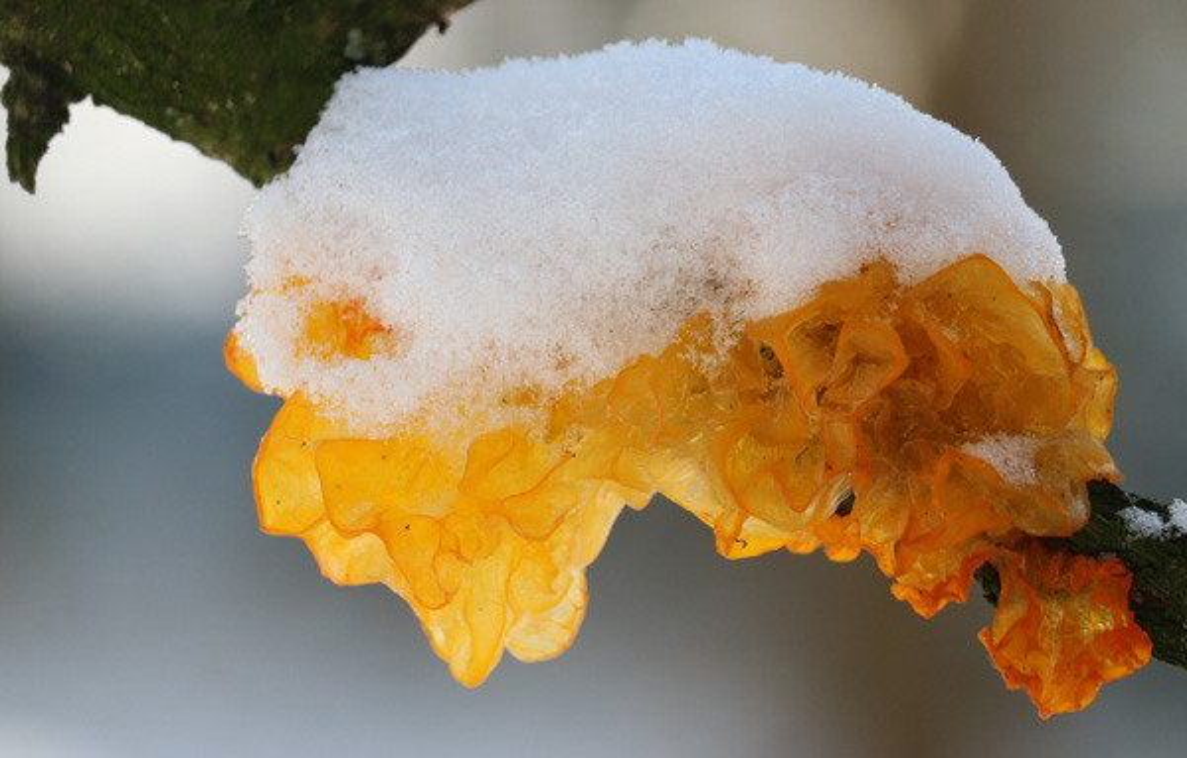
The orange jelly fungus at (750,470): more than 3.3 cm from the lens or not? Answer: Yes
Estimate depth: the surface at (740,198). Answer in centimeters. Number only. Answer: 7.6
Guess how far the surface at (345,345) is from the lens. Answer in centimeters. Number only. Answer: 8.0
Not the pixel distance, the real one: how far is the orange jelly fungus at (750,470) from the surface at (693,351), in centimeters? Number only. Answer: 0.8
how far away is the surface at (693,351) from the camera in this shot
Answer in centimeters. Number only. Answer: 7.6
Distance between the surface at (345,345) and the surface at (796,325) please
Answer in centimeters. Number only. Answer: 2.7
